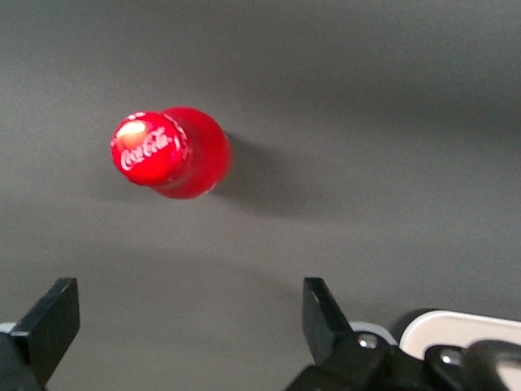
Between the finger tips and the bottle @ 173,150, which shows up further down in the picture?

the finger tips

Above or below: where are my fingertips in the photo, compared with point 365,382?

above

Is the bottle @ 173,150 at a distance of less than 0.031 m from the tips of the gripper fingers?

no

